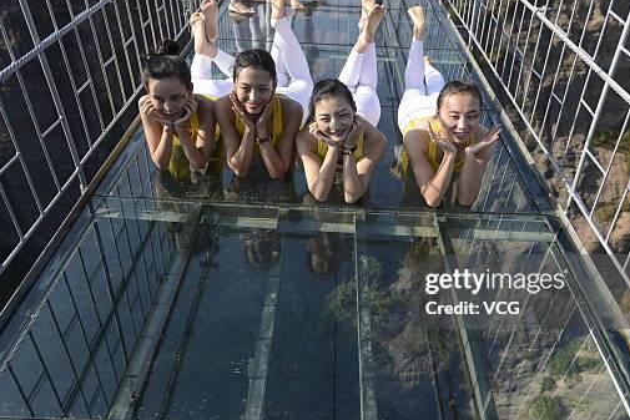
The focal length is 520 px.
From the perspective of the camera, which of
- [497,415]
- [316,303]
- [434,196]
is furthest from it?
[434,196]

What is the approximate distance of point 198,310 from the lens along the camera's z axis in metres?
2.04

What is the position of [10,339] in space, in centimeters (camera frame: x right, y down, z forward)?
(-106, 45, 188)

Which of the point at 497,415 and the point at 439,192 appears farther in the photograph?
the point at 439,192

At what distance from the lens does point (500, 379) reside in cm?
182

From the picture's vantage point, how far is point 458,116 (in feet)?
7.45

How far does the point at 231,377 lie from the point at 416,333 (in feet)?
2.27

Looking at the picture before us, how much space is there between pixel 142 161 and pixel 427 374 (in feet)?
6.12

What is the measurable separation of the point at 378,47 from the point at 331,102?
2404 millimetres

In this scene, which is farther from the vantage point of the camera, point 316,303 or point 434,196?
point 434,196

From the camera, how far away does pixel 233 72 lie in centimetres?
241

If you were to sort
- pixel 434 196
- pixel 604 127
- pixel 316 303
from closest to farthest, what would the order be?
pixel 316 303
pixel 434 196
pixel 604 127

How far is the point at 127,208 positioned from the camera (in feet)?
8.27

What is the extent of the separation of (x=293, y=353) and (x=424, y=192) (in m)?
1.02

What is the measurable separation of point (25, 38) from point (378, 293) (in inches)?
927

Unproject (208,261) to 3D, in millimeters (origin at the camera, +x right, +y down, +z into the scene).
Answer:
(-451, 218, 2256)

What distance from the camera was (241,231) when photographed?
239 centimetres

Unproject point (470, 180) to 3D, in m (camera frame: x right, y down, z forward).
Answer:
(0.74, -0.14, 2.43)

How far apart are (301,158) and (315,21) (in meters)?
2.54

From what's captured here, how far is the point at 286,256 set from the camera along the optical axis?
2267mm

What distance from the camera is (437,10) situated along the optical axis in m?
5.26

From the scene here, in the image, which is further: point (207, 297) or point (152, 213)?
point (152, 213)

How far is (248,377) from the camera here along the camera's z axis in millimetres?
1808
